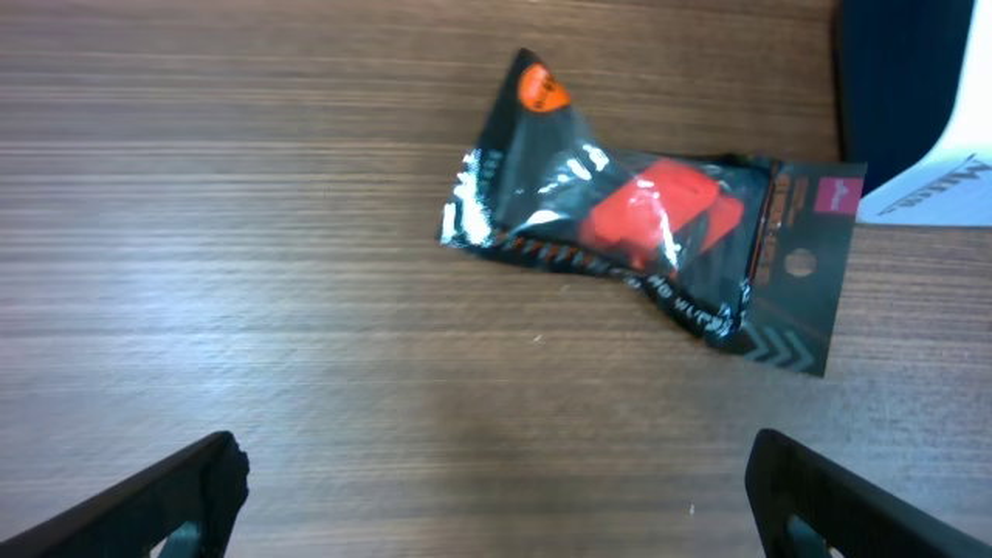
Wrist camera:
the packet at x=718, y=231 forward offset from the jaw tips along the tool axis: 10.5 cm
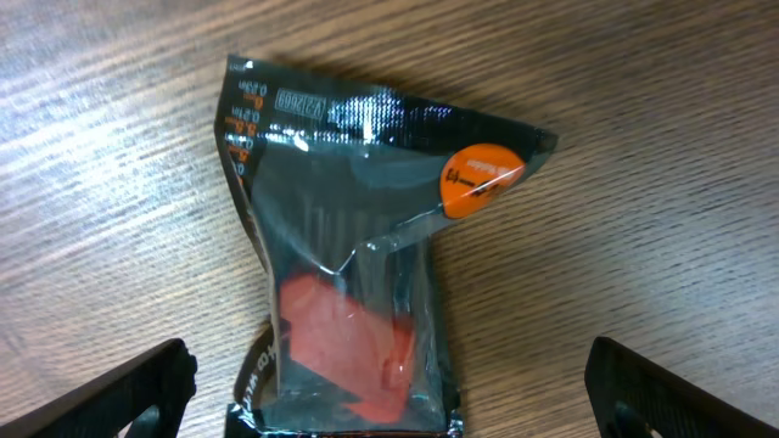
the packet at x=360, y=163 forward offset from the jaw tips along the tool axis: 1.7 cm
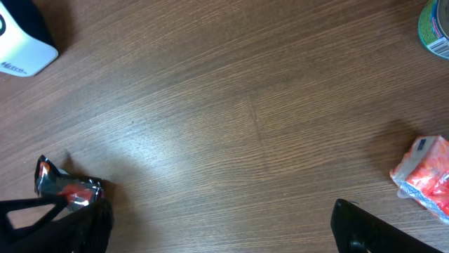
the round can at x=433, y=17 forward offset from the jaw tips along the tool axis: 15.1 cm
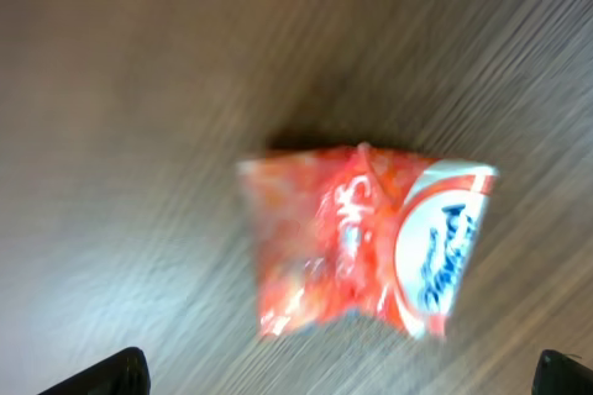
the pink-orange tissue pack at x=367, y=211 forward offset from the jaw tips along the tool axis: 3.5 cm
